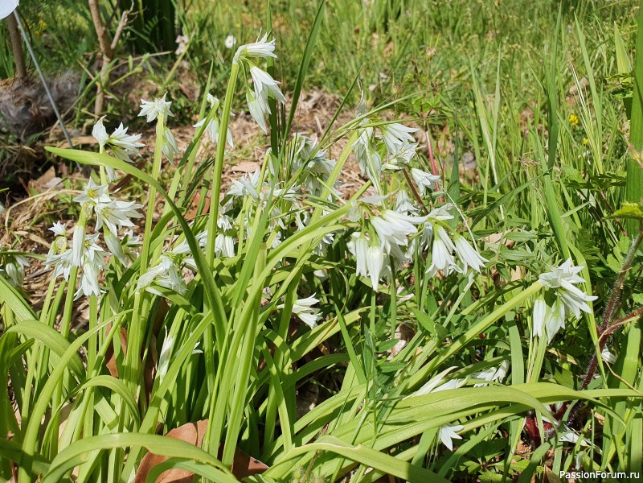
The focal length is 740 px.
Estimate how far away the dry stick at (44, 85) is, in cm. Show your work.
Endpoints: (14, 10), (71, 148)
Real size: about 8.9 cm
Apparent size = sqrt((71 - 14)^2 + (148 - 10)^2) = 149 px
Depth = focal length * real size / apparent size = 740 * 8.9 / 149 = 44.2 cm
